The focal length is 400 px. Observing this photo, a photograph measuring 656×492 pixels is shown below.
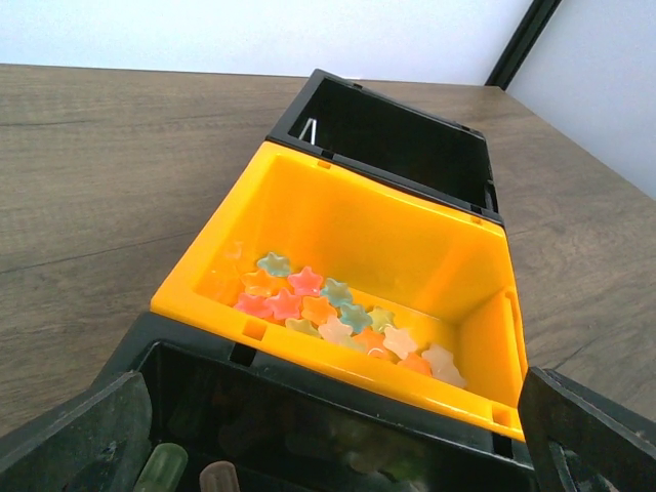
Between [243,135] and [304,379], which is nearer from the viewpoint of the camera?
[304,379]

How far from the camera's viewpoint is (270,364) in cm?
12.6

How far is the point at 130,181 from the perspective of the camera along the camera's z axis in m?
0.275

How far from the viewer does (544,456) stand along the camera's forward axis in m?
0.085

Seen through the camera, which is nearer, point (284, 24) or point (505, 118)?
point (284, 24)

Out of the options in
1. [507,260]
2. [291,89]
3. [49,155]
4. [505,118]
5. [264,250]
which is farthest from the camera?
[505,118]

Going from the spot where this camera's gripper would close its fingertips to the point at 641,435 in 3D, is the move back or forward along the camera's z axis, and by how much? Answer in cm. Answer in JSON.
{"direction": "back", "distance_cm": 3.4}

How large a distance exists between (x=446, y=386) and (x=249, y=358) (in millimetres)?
68

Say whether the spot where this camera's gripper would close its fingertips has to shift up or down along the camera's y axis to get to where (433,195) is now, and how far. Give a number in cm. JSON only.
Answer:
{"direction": "up", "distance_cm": 6.5}

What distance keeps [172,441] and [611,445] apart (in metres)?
0.154

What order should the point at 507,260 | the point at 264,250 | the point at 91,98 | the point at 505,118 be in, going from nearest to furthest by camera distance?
the point at 507,260 → the point at 264,250 → the point at 91,98 → the point at 505,118

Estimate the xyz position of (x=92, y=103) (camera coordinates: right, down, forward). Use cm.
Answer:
(-19.6, -12.0, 32.5)

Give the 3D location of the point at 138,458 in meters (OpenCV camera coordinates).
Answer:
(-0.044, 0.048, 0.091)

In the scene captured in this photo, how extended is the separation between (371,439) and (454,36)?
64.5 cm

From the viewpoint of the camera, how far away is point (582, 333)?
0.305 meters

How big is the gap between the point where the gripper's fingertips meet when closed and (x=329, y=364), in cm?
3.5

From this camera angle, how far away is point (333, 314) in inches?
9.32

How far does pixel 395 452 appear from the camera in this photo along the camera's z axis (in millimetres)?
135

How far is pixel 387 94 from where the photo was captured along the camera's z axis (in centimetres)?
52.8

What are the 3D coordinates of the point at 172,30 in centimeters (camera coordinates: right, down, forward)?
(-16.3, -22.3, 40.5)

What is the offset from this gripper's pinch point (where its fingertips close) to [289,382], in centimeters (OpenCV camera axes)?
(-1.4, 0.6, 2.8)

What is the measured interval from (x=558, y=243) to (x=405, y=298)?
8.65 inches

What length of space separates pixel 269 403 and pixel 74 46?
407 mm

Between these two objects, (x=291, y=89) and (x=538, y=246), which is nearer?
(x=538, y=246)

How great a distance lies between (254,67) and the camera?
48.2cm

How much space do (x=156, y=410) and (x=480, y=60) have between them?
0.740 meters

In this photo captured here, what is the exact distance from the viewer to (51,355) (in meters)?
0.183
